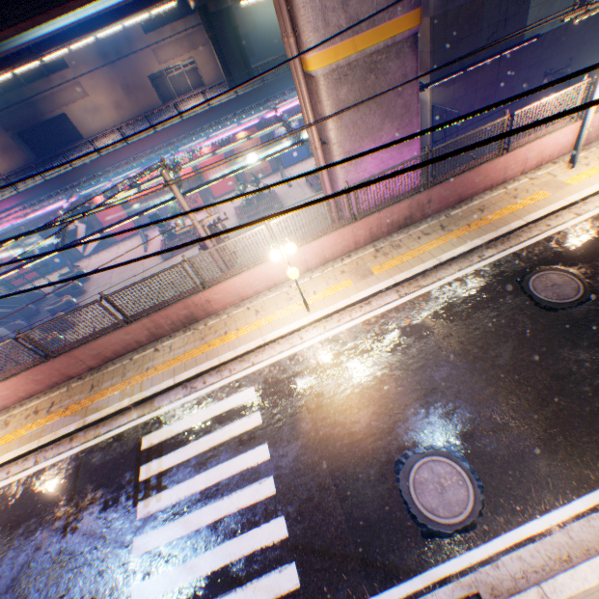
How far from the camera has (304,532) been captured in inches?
223

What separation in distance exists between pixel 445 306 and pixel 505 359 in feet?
6.17

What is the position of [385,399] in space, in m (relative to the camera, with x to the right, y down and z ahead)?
(1.91, 2.24, 6.86)

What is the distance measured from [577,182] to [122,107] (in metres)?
49.2

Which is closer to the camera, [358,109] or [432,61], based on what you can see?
[358,109]

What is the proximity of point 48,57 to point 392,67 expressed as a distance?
1231 inches

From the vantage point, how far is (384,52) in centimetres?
825

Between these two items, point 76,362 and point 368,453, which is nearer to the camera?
point 368,453

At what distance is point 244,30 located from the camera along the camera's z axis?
3915 centimetres

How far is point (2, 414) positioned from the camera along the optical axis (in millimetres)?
9913

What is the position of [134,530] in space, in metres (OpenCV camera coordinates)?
(-3.51, 4.91, 6.59)

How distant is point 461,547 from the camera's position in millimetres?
4926

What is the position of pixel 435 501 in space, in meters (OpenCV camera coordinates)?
(2.40, 3.55, 5.41)

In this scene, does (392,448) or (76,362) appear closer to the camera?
(392,448)

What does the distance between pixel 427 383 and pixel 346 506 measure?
301cm

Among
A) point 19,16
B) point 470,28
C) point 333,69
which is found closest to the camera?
point 333,69

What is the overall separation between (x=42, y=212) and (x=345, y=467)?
2541 cm

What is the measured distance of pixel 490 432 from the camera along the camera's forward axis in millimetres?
5850

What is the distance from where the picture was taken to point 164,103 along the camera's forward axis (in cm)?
4166

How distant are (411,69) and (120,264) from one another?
9.68 m

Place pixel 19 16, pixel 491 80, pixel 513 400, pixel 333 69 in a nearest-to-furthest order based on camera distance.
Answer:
pixel 513 400 → pixel 333 69 → pixel 19 16 → pixel 491 80

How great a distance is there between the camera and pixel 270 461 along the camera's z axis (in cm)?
670

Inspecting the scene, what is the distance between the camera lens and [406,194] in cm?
972
